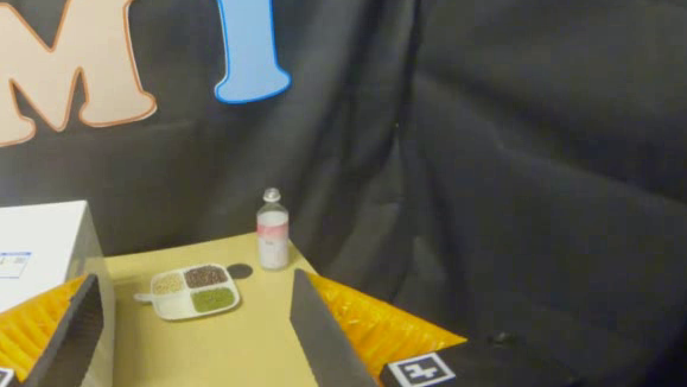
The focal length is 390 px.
Question: I need to know which of pixel column 352, row 247 and pixel column 285, row 169 is farther from the camera.
a. pixel column 352, row 247 b. pixel column 285, row 169
Answer: a. pixel column 352, row 247

Question: how far away is the divided tray at column 193, row 291 from the camera in this shot
a. 51 inches b. 6 inches c. 26 inches d. 13 inches
Answer: c. 26 inches

Question: Work out how far pixel column 417, row 195 is from the camera's viewpoint.
a. 26 inches b. 17 inches c. 39 inches d. 59 inches
Answer: c. 39 inches

Question: Is pixel column 69, row 270 or is the bottle at column 272, row 230 the farther one from the camera?
a. the bottle at column 272, row 230 b. pixel column 69, row 270
Answer: a. the bottle at column 272, row 230

Question: Distance of pixel column 253, row 214 from camera < 50 inches?
a. No b. Yes
Answer: b. Yes

Question: What's the depth of pixel column 163, row 108 in this frame?
a. 25 inches b. 35 inches
Answer: a. 25 inches

Question: Depth to pixel column 30, row 346, please.
a. 3 inches b. 2 inches c. 5 inches d. 7 inches
Answer: a. 3 inches

